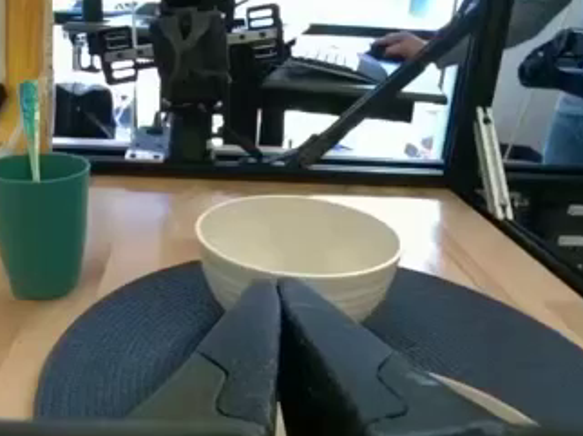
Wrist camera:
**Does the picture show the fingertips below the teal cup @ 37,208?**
yes

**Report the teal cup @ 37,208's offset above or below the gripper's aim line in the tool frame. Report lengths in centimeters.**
down: 9.6 centimetres

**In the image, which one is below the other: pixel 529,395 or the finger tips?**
pixel 529,395

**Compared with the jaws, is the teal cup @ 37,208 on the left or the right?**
left

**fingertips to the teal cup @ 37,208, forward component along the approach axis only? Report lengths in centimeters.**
29.7 centimetres

